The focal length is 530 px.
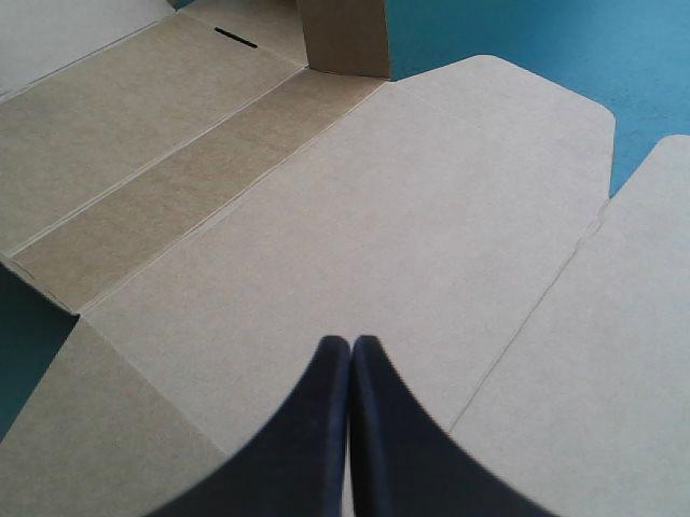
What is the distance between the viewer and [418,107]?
430 millimetres

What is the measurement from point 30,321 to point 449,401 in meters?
0.235

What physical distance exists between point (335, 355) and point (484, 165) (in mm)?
303

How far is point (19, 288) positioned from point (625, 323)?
0.348 m

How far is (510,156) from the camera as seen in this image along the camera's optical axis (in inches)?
15.29

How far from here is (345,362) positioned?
103 millimetres

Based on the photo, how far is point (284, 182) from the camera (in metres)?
0.373

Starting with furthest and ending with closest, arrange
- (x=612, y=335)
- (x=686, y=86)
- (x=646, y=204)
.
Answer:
(x=686, y=86) > (x=646, y=204) > (x=612, y=335)

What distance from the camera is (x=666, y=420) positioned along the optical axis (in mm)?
257

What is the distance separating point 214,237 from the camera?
33.9 cm

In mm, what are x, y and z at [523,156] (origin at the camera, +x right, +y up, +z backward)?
(130, 56, -388)

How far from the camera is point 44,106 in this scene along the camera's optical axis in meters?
0.450

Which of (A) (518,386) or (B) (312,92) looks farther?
(B) (312,92)

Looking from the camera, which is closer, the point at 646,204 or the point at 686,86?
the point at 646,204

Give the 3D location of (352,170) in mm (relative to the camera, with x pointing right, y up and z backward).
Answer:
(6, 45, -380)

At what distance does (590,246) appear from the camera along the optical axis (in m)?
0.330

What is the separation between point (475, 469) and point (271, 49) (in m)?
0.484
